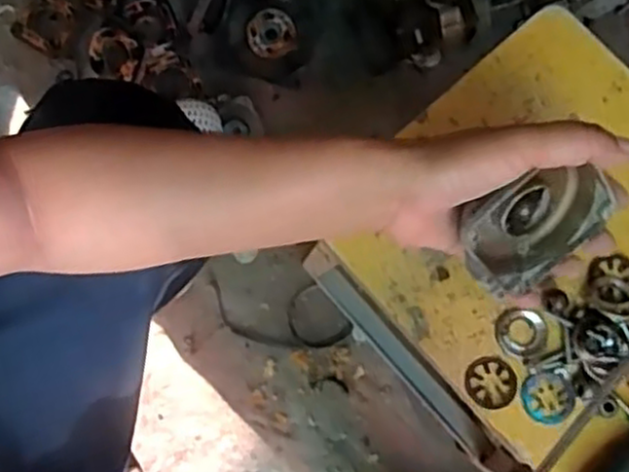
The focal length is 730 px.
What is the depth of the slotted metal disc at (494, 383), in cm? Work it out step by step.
Opposite edges: (491, 356), (491, 410)
Actual span ≈ 3.6 cm
Span in pixels = 410 - 356 = 54 px
Depth = focal length * actual span / span in pixels = 730 * 3.6 / 54 = 48.7 cm
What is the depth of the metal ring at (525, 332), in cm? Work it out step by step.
Opposite edges: (494, 334), (549, 334)
Actual span ≈ 3.6 cm
Span in pixels = 549 - 494 = 55 px
Depth = focal length * actual span / span in pixels = 730 * 3.6 / 55 = 47.8 cm
